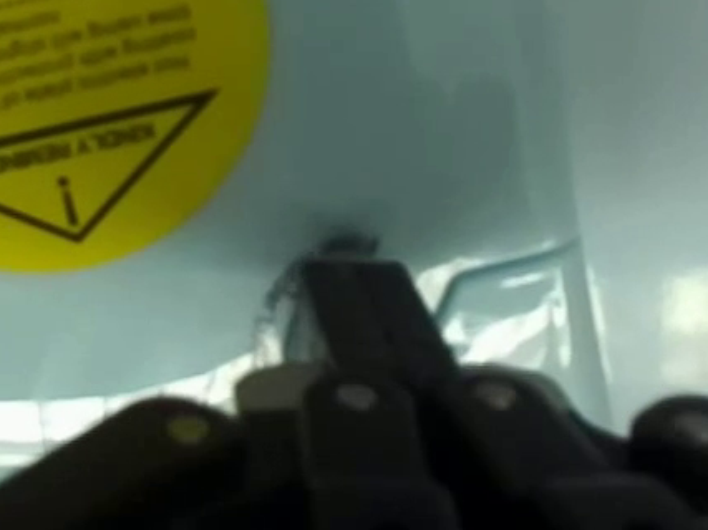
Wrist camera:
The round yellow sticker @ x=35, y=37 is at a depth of 15.8cm.
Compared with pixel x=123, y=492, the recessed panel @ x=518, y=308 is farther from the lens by 7.8cm.
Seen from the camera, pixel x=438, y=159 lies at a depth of 17.6cm.
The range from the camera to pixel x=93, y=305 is 17.3cm.
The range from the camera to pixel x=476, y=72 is 17.3cm.
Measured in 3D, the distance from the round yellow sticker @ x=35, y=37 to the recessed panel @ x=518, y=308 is 8.1cm.
